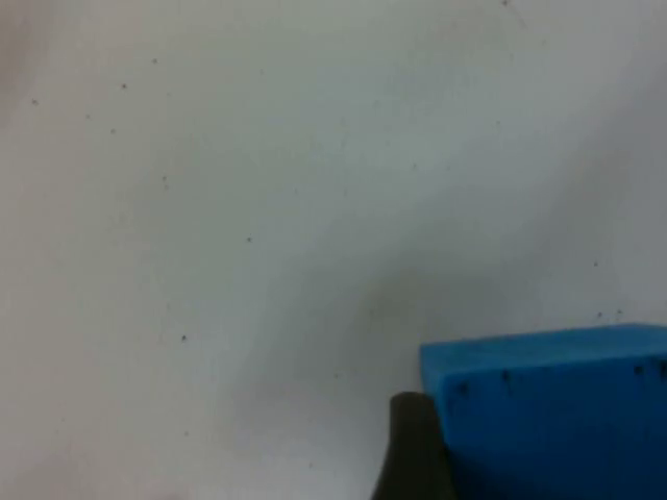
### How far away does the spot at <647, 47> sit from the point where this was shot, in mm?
143

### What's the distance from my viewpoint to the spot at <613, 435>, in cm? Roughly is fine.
9

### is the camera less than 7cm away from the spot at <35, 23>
nope

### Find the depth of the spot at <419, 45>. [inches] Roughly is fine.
6

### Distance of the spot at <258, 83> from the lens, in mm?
151

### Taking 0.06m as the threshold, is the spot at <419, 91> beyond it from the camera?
yep

